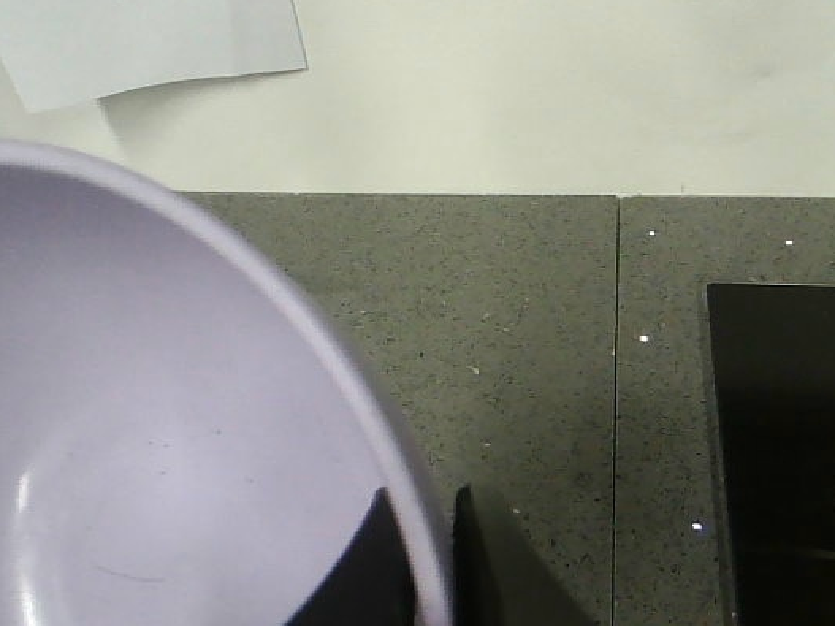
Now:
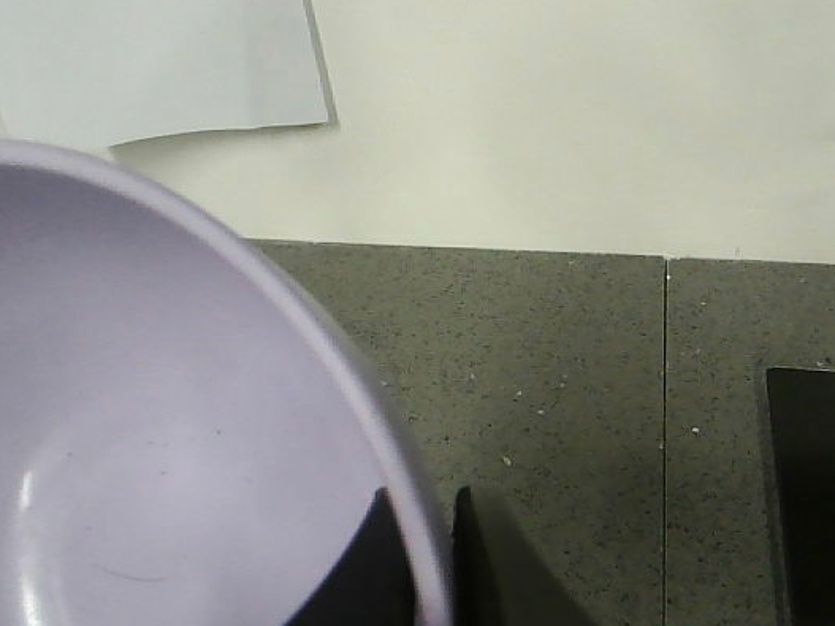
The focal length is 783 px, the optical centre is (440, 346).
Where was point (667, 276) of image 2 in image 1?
[620, 212]
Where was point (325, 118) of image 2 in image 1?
[304, 64]
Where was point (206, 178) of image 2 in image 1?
[192, 133]
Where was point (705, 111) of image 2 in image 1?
[646, 52]
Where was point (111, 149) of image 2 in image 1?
[99, 102]
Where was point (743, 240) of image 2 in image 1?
[688, 176]
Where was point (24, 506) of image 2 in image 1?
moved
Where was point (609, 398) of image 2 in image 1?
[566, 316]
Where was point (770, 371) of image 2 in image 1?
[710, 286]
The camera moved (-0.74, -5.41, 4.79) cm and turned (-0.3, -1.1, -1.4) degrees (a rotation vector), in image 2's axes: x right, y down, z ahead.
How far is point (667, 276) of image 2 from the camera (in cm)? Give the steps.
Match in image 1: (620, 212)
Lens distortion: small
Without the rotation = (620, 212) rotated by (0.3, 1.1, 1.4) degrees = (639, 212)
Disparity in y = 212 - 276 = -64 px
Pixels from centre = 212 - 346 = -134 px
Depth = (focal length × move down - pixels from centre × move ahead) / disparity = (783 × (-5.41) - (-134) × 4.79) / (-64) = (-4236.03 - (-641.86)) / (-64) = -3594.17 / (-64) = 56.2 cm
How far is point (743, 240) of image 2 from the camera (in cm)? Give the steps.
Match in image 1: (688, 176)
Lens distortion: small
Without the rotation = (688, 176) rotated by (0.3, 1.1, 1.4) degrees = (709, 177)
Disparity in y = 177 - 240 = -63 px
Pixels from centre = 177 - 346 = -169 px
Depth = (focal length × move down - pixels from centre × move ahead) / disparity = (783 × (-5.41) - (-169) × 4.79) / (-63) = (-4236.03 - (-809.51)) / (-63) = -3426.52 / (-63) = 54.4 cm
